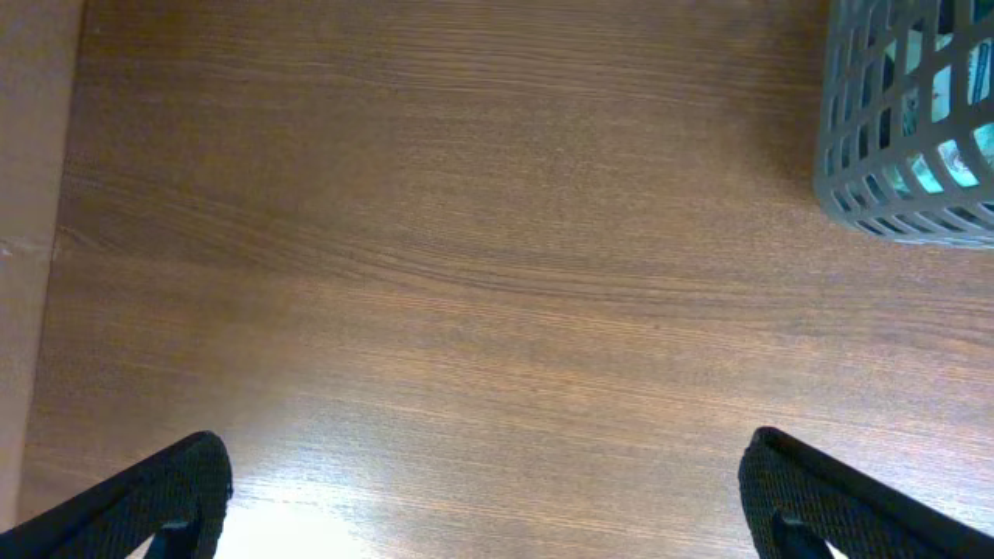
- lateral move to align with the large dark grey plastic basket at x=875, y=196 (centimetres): right 21.7
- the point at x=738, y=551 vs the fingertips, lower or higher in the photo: lower
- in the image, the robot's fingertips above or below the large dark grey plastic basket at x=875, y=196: below
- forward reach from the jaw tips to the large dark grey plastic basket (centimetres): 21.0
